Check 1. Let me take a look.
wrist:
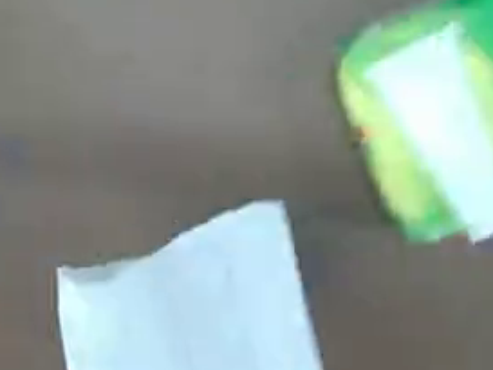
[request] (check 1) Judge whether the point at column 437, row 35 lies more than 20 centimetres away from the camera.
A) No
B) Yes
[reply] B
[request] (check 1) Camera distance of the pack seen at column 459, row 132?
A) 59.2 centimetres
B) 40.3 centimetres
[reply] B
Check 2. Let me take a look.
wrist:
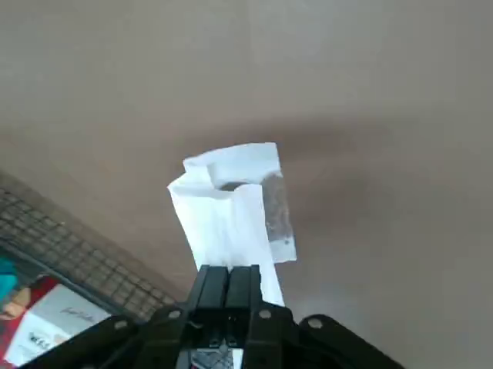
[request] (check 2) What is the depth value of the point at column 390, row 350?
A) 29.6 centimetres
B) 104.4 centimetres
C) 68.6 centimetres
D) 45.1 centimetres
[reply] A
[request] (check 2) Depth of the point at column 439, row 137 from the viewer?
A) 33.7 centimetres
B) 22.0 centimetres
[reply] B
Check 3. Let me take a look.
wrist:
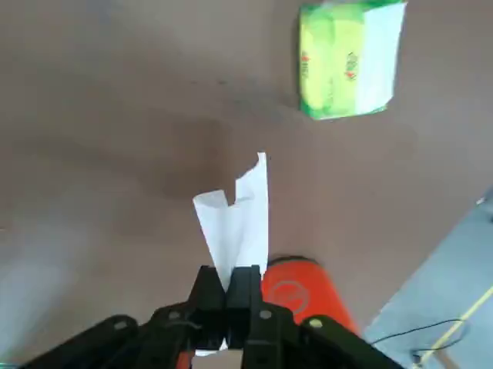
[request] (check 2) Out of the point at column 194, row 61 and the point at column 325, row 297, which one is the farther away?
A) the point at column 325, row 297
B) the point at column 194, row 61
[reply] A
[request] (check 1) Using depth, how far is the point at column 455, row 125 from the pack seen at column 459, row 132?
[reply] 0.4 centimetres.
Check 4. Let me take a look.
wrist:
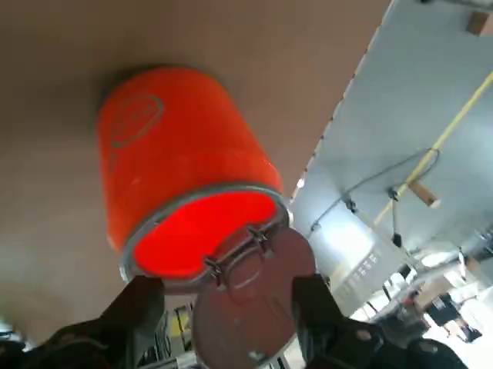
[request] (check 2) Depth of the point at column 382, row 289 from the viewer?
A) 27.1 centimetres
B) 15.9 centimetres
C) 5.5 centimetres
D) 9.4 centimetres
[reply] A
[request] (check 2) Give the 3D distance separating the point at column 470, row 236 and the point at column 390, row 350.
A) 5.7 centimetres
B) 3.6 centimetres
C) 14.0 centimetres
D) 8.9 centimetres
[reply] C
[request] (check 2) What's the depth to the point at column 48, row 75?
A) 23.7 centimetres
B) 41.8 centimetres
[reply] A
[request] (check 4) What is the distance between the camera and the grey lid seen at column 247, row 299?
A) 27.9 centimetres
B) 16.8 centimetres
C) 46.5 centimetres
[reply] A
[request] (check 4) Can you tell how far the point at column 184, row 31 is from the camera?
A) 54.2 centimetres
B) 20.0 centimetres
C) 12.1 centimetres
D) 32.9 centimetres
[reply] D
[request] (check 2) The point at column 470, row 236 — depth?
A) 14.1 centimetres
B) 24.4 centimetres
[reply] B
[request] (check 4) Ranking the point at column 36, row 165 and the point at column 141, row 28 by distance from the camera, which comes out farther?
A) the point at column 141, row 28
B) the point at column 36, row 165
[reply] B
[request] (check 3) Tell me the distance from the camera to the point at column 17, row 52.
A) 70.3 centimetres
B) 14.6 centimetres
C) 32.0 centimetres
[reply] C
